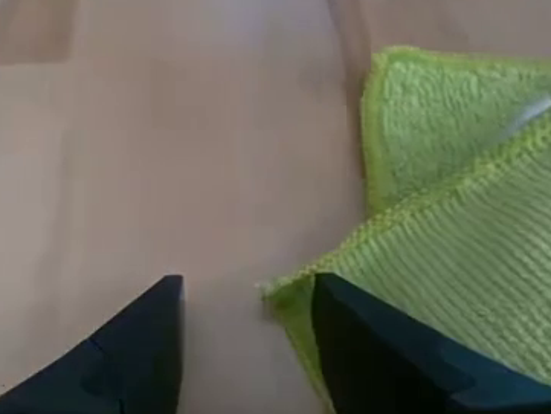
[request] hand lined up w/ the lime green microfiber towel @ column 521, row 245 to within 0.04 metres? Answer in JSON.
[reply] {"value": false}
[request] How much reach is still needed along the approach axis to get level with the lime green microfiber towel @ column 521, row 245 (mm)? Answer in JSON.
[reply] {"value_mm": 5}
